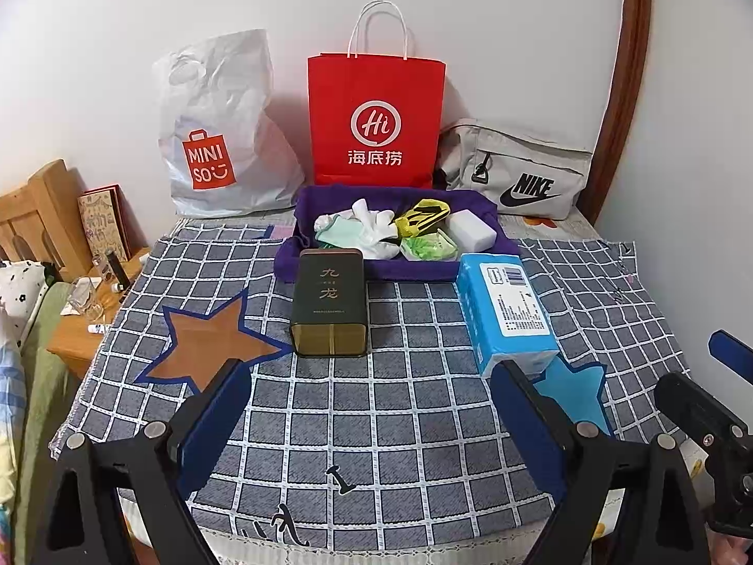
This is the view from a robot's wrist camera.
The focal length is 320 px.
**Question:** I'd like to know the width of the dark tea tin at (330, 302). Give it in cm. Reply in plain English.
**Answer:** From the image, the width of the dark tea tin at (330, 302) is estimated at 7.9 cm.

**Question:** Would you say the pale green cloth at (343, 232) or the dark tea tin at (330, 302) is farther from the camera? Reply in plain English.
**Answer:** Between the pale green cloth at (343, 232) and the dark tea tin at (330, 302), the more distant from the lens is the pale green cloth.

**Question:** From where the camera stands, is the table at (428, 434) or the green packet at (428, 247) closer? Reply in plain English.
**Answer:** In this photo, of the table at (428, 434) and the green packet at (428, 247), the one closer to the camera is the table.

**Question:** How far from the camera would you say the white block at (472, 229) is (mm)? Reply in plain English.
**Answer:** From where the picture was taken, the white block at (472, 229) is about 492 mm away.

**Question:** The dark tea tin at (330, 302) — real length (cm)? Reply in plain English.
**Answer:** In real life, the dark tea tin at (330, 302) is about 13.0 cm long.

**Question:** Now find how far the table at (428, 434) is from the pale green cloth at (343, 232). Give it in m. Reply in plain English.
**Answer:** The straight-line distance between the pale green cloth at (343, 232) and the table at (428, 434) is 0.310 m.

